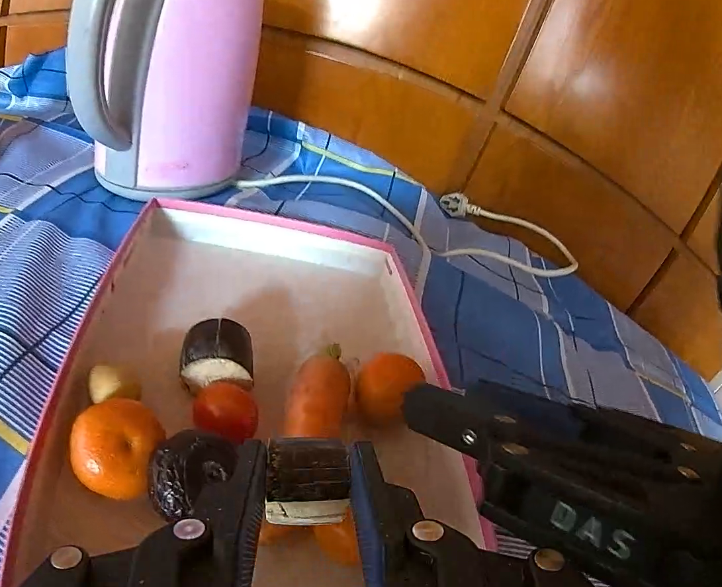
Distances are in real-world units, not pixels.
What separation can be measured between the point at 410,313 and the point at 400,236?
0.12 metres

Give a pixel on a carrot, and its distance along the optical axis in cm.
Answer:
(319, 390), 18.1 cm

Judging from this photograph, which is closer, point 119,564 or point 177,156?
point 119,564

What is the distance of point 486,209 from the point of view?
1.753 ft

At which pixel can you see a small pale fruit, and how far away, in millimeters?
[113, 382], 145 millimeters

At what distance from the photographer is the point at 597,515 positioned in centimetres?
6.3

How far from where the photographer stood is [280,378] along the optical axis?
0.694 ft

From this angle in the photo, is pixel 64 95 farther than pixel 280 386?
Yes

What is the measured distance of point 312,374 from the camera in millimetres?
189

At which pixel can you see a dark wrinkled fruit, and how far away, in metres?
(186, 468), 0.120 metres

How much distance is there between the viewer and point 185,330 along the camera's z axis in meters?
0.21

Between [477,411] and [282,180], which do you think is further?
[282,180]

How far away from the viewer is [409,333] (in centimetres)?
26.0

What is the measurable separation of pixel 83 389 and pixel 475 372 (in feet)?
0.84

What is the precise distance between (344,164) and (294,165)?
0.207ft

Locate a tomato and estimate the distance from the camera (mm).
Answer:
(226, 409), 158 mm

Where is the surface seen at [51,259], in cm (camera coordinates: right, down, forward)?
(-20.4, -3.0, 21.5)

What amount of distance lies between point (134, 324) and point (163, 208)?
0.10m

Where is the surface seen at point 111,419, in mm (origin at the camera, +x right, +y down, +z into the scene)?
(-90, 44, 122)

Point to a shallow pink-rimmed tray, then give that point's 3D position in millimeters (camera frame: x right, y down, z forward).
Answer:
[269, 228], at (-65, -48, 288)

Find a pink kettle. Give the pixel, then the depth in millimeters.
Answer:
(183,61), 246 millimeters

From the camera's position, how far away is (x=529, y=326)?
0.38 meters

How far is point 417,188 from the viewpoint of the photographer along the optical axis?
1.610ft
